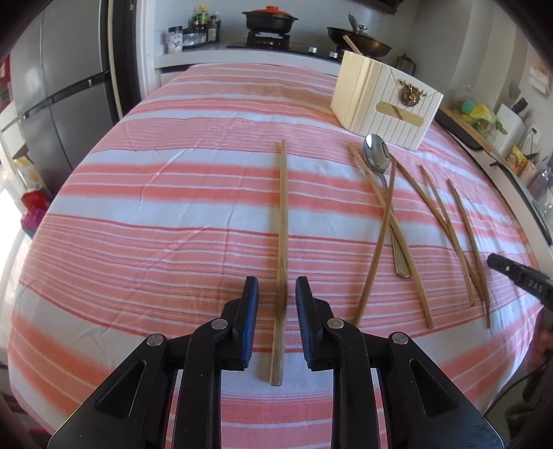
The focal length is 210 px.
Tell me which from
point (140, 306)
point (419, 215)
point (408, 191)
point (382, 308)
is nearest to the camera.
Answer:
point (140, 306)

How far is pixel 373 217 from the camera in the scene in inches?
7.18

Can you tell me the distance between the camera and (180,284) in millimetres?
122

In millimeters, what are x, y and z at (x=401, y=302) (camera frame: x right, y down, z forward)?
(94, 55, 132)

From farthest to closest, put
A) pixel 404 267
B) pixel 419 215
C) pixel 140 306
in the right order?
pixel 419 215 > pixel 404 267 > pixel 140 306

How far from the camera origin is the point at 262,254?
144 millimetres

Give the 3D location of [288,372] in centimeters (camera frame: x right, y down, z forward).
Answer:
(0.8, 7.9, 9.8)

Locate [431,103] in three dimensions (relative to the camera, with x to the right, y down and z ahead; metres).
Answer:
(0.247, -0.198, 0.224)

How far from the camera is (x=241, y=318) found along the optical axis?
3.21 inches

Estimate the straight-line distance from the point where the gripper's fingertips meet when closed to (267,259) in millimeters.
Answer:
18

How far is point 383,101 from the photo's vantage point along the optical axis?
0.239 metres

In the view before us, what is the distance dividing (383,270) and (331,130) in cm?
21.9

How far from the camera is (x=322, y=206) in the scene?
180mm

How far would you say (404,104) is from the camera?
0.773ft

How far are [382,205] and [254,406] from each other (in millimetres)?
201

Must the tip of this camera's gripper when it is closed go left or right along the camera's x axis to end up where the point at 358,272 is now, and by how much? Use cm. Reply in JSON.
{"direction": "right", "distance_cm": 6.1}

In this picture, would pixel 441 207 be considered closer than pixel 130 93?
Yes

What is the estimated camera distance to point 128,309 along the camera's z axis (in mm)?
103

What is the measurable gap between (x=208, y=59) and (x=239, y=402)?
0.812m

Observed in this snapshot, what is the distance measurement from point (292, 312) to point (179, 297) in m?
0.069

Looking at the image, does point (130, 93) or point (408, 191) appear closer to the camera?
point (408, 191)

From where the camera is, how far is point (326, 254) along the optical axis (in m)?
0.150

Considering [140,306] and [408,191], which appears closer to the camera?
[140,306]

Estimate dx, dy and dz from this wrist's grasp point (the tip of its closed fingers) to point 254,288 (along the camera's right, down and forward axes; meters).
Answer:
(-0.010, -0.004, -0.025)

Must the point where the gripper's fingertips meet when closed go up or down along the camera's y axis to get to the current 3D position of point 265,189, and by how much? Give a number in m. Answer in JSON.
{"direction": "up", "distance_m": 0.069}

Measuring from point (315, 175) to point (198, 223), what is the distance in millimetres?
122

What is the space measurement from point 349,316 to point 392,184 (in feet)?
0.554
